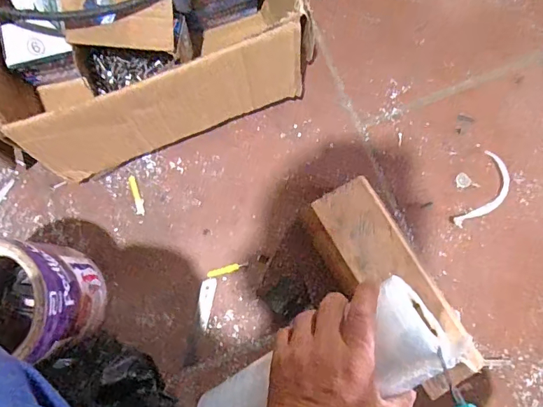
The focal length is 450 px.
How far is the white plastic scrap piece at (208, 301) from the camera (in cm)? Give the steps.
Edges: (213, 277), (202, 330)
Physical size ≈ 6.5 cm
Size in pixels = sqrt((213 - 202)^2 + (330 - 277)^2) = 54 px
Depth = focal length * physical size / size in pixels = 450 * 6.5 / 54 = 54.2 cm
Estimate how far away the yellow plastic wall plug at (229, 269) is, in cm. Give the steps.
Edges: (206, 276), (247, 264)
Physical size ≈ 5.2 cm
Size in pixels = sqrt((247 - 206)^2 + (276 - 264)^2) = 43 px
Depth = focal length * physical size / size in pixels = 450 * 5.2 / 43 = 54.4 cm
